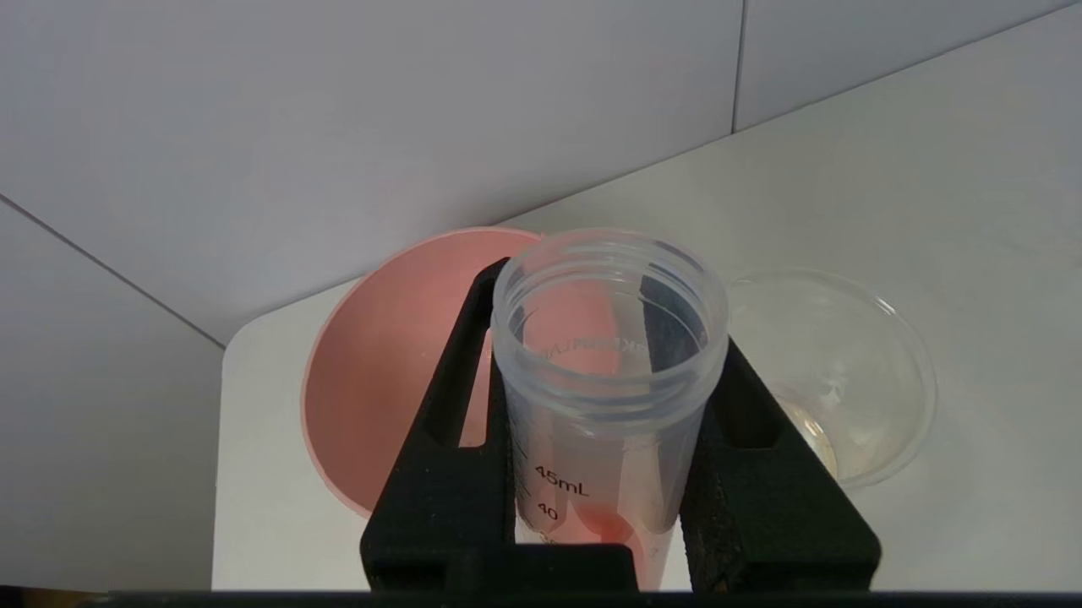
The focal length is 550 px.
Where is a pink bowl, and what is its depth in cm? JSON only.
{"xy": [385, 332], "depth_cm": 29.7}
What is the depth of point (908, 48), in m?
0.365
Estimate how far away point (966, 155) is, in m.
0.332
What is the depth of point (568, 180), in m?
0.373
